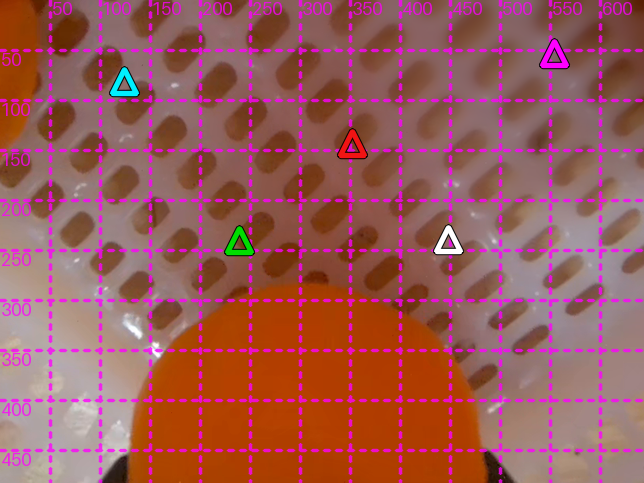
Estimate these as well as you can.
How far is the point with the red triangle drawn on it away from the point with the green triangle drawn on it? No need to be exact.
About 30mm

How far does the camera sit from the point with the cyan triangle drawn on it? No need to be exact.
About 95mm

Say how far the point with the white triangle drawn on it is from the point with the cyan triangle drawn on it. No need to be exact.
About 70mm

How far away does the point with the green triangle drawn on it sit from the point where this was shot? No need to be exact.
About 109mm

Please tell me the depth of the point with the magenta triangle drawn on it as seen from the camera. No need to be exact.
About 96mm

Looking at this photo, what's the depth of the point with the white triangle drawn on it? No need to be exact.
About 110mm

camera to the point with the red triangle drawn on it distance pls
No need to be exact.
About 102mm

